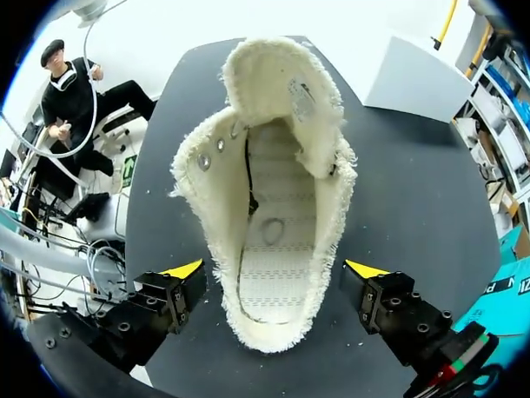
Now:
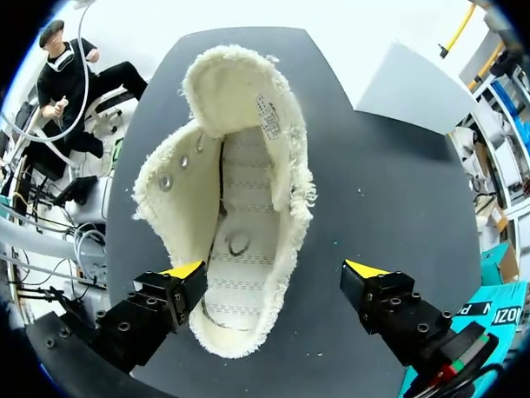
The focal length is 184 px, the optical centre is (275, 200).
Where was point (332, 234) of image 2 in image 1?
[360, 218]
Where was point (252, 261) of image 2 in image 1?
[287, 248]
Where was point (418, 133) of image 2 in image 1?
[424, 123]
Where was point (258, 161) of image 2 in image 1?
[284, 154]
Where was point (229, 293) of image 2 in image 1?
[265, 284]
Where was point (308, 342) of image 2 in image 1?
[348, 332]
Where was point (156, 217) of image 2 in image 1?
[195, 195]
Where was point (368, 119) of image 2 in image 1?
[377, 113]
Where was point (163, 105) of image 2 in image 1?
[180, 112]
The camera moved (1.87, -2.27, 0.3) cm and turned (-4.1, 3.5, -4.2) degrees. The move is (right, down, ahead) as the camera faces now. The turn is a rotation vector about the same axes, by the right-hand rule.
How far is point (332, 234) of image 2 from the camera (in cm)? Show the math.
Same point in image 1: (360, 218)
Lens distortion: too large to triangulate
Depth by eye: about 18.3 cm
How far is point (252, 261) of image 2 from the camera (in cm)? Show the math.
Same point in image 1: (287, 248)
Lens distortion: small
With the camera's turn undone = (287, 248) rotated by (4.1, -3.5, 4.2) degrees = (273, 234)
Parallax in y = 234 - 261 = -27 px
Pixels from centre = 234 - 200 = 34 px
Depth = (focal length * move down - pixels from centre * move ahead) / parallax = (184 * (-2.27) - 34 * 0.3) / (-27) = (-417.68 - 10.2) / (-27) = -427.88 / (-27) = 15.8 cm
